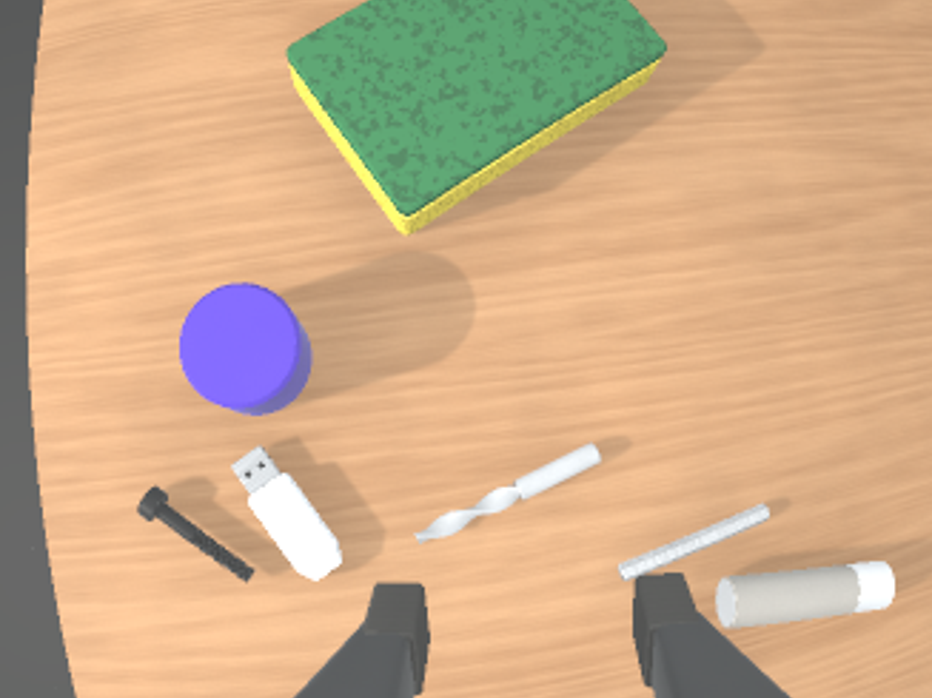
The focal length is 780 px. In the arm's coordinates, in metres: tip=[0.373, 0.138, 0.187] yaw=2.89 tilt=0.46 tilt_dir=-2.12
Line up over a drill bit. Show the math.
Drill bit: pixel (517, 491)
Going straight down, the gripper lands at: (476, 550)
Offset right in the image: about 0.014 m
Offset up in the image: about 0.019 m
Image right, in the arm's axes = (cos(yaw), sin(yaw)) = (cos(2.89), sin(2.89)) = (-0.969, 0.249)
Image up, in the arm's axes = (-sin(yaw), cos(yaw)) = (-0.249, -0.969)
Move = offset right * image right + offset up * image up = 0.014 * (-0.969, 0.249) + 0.019 * (-0.249, -0.969) = (-0.018, -0.015) m
Goal = tip + move = (0.373, 0.138) + (-0.018, -0.015) = (0.355, 0.123) m
Distance to move = sqrt((-0.018)^2 + (-0.015)^2) = 0.023 m
Lined up before the move (within 0.02 m)? 0.023 >= 0.02, so no
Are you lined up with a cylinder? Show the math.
Cylinder: pixel (246, 349)
Going straight down, the gripper lands at: (476, 550)
Offset right in the image: about -0.069 m
Offset up in the image: about 0.062 m
Image right, in the arm's axes = (cos(yaw), sin(yaw)) = (cos(2.89), sin(2.89)) = (-0.969, 0.249)
Image up, in the arm's axes = (-sin(yaw), cos(yaw)) = (-0.249, -0.969)
Move = offset right * image right + offset up * image up = -0.069 * (-0.969, 0.249) + 0.062 * (-0.249, -0.969) = (0.051, -0.077) m
Goal = tip + move = (0.373, 0.138) + (0.051, -0.077) = (0.424, 0.061) m
Distance to move = sqrt(0.051^2 + (-0.077)^2) = 0.092 m
Lined up (within 0.02 m)? 0.092 >= 0.02, so no
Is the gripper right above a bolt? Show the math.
Bolt: pixel (192, 534)
Going straight down, the gripper lands at: (476, 550)
Offset right in the image: about -0.092 m
Offset up in the image: about 0.005 m
Image right, in the arm's axes = (cos(yaw), sin(yaw)) = (cos(2.89), sin(2.89)) = (-0.969, 0.249)
Image up, in the arm's axes = (-sin(yaw), cos(yaw)) = (-0.249, -0.969)
Move = offset right * image right + offset up * image up = -0.092 * (-0.969, 0.249) + 0.005 * (-0.249, -0.969) = (0.088, -0.028) m
Goal = tip + move = (0.373, 0.138) + (0.088, -0.028) = (0.461, 0.110) m
Distance to move = sqrt(0.088^2 + (-0.028)^2) = 0.092 m
Lined up (within 0.02 m)? 0.092 >= 0.02, so no
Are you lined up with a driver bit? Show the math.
Driver bit: pixel (694, 542)
Going straight down, the gripper lands at: (476, 550)
Offset right in the image: about 0.074 m
Offset up in the image: about -0.002 m
Image right, in the arm's axes = (cos(yaw), sin(yaw)) = (cos(2.89), sin(2.89)) = (-0.969, 0.249)
Image up, in the arm's axes = (-sin(yaw), cos(yaw)) = (-0.249, -0.969)
Move = offset right * image right + offset up * image up = 0.074 * (-0.969, 0.249) + (-0.002) * (-0.249, -0.969) = (-0.071, 0.020) m
Goal = tip + move = (0.373, 0.138) + (-0.071, 0.020) = (0.302, 0.158) m
Distance to move = sqrt((-0.071)^2 + 0.020^2) = 0.074 m
Lined up (within 0.02 m)? 0.074 >= 0.02, so no
